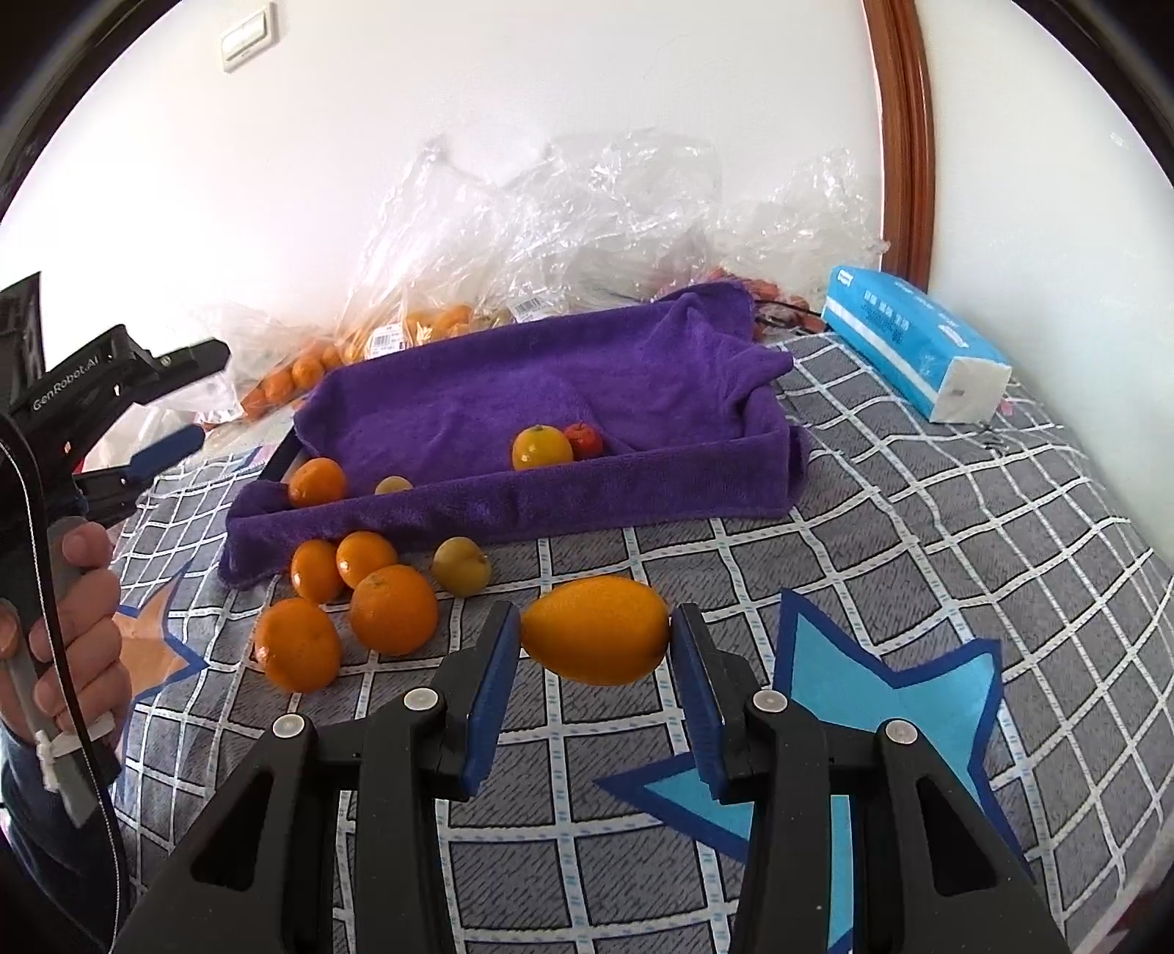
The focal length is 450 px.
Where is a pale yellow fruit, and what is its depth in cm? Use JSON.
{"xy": [461, 566], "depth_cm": 19.3}
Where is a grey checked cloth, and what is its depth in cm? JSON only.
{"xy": [918, 514], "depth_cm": 18.8}
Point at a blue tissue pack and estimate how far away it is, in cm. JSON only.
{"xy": [918, 353], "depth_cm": 23.6}
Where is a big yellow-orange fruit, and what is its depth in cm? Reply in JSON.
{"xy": [596, 630], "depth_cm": 10.5}
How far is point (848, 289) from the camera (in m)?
0.295
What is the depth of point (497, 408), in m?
0.317
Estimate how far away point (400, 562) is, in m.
0.219
